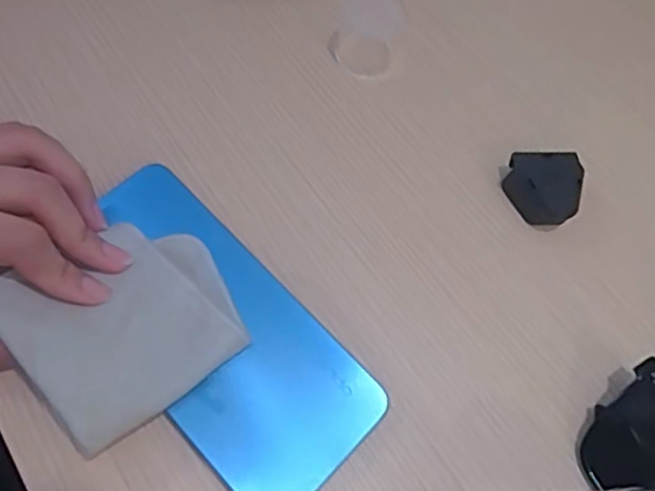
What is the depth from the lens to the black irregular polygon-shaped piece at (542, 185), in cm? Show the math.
Edges: (501, 185), (582, 185)
Physical size across the view ≈ 4.2 cm
Size in pixels = 582 − 501 = 81 px
Focal length ≈ 620 px
Distance = focal length × physical size / size in pixels = 620 × 4.2 / 81 = 32.1 cm
